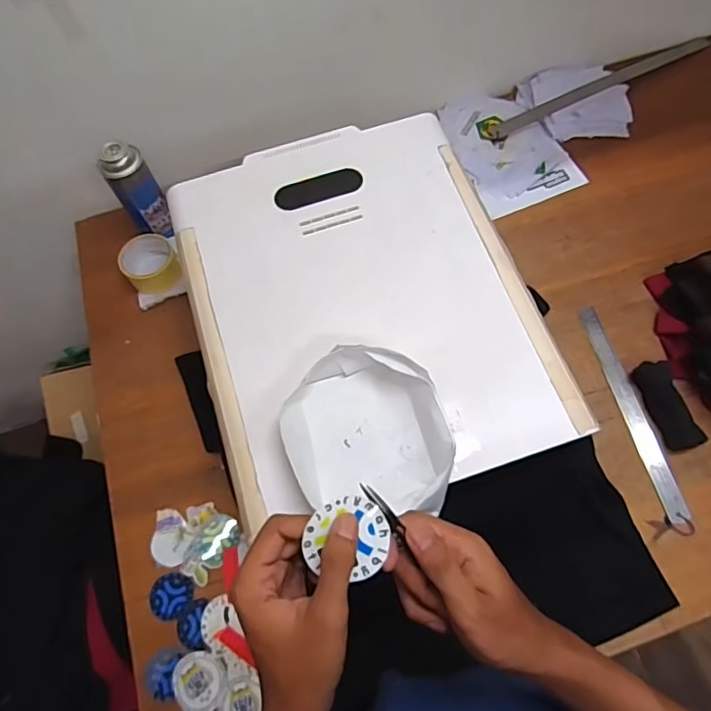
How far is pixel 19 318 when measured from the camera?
173.8 centimetres

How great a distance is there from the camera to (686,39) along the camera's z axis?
104.6 cm

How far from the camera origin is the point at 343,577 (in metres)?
0.329

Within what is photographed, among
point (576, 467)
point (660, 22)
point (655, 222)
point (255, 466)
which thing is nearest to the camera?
point (255, 466)

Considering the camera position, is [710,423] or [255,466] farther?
[710,423]

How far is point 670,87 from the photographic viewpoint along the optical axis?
0.961m

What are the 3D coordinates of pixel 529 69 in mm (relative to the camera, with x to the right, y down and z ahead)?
(368, -605, 1106)

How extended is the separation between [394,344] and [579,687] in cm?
37.9

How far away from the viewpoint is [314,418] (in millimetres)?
588

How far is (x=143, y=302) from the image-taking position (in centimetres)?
85.6

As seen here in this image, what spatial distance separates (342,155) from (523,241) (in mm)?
330

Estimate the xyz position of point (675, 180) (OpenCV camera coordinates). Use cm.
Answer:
(55.6, -30.4, 90.6)

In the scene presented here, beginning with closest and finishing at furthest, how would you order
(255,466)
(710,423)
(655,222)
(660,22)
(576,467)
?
(255,466), (576,467), (710,423), (655,222), (660,22)

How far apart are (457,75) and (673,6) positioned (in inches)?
16.68

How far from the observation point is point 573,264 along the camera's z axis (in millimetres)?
829

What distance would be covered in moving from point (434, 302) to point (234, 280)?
25.3 cm

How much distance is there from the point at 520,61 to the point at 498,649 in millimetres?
1147

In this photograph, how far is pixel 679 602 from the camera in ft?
2.112

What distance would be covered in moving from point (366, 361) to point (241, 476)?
187 mm

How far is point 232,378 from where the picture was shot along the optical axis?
615 millimetres

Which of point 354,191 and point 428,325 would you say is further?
point 354,191

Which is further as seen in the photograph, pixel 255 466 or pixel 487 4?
pixel 487 4

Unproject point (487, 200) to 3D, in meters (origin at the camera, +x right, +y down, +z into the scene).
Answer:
(0.228, -0.267, 0.902)
